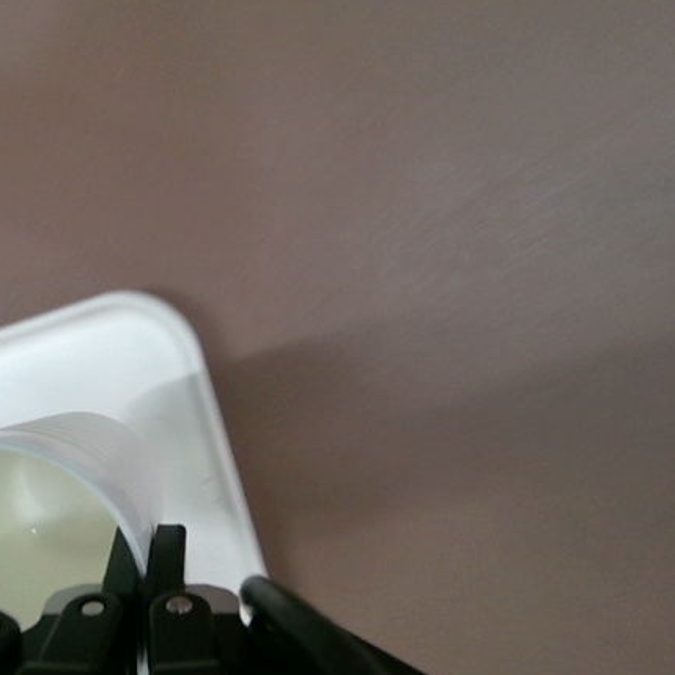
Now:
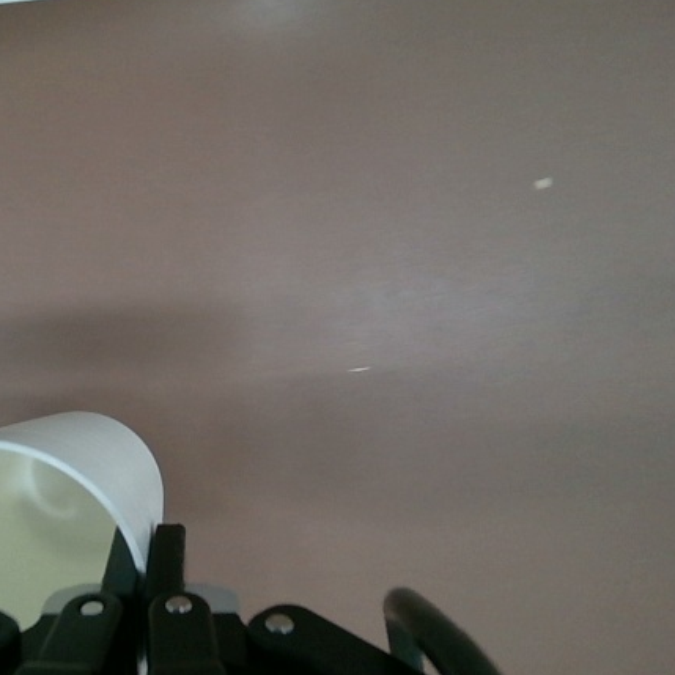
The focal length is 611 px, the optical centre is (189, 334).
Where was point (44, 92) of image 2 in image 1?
out of view
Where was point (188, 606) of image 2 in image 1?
on the gripper
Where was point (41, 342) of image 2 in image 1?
[509, 44]
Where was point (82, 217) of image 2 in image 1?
out of view
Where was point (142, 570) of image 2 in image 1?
on the gripper
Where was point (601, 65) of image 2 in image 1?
out of view
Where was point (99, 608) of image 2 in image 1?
on the gripper
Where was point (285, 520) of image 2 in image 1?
out of view
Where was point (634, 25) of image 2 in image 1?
out of view
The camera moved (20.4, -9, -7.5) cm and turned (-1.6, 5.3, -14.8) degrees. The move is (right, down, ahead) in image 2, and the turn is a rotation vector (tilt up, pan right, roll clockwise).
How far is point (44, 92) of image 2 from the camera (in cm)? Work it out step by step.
Same point in image 1: out of view, so can't triangulate
Depth by eye ~ 31.7 cm
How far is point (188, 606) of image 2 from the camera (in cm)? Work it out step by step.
Same point in image 1: it moves with the camera, so can't triangulate
Depth by eye ~ 11.7 cm
